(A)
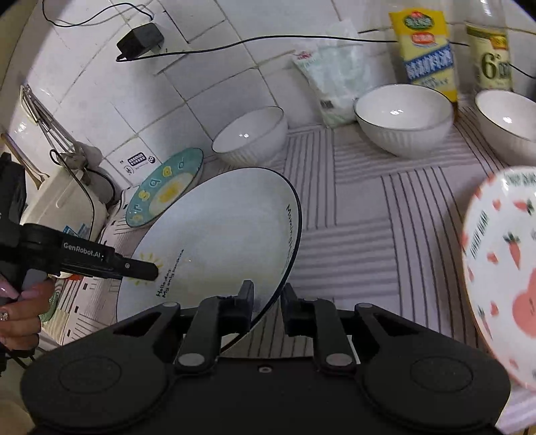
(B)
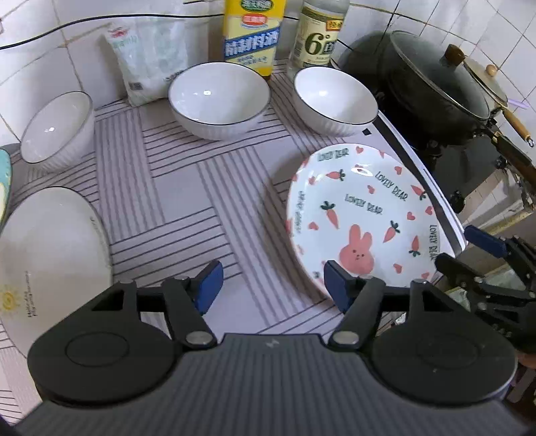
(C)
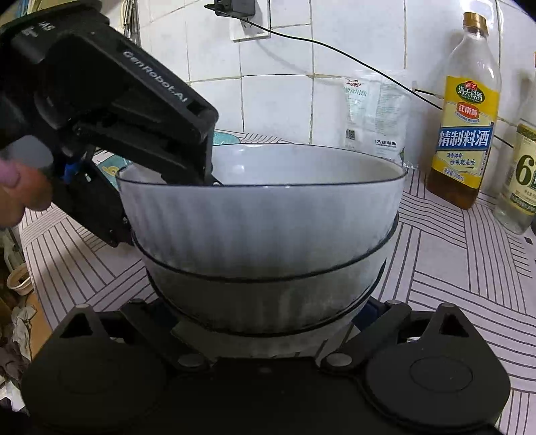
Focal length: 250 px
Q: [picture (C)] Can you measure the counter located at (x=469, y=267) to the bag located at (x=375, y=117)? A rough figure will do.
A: ~9 inches
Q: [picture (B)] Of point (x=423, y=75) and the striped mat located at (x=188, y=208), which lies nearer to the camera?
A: The striped mat located at (x=188, y=208) sits closer.
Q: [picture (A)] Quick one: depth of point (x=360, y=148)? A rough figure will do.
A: 12 inches or so.
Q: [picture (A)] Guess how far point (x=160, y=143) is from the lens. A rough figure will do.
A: Close to 19 inches.
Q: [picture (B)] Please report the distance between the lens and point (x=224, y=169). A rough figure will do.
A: That's 11 inches.
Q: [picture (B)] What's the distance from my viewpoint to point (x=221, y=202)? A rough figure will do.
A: Roughly 11 inches from the viewpoint.
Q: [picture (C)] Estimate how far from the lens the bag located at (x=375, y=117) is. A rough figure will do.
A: The depth is 12 inches.
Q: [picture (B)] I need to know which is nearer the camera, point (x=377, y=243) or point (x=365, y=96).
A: Point (x=377, y=243).
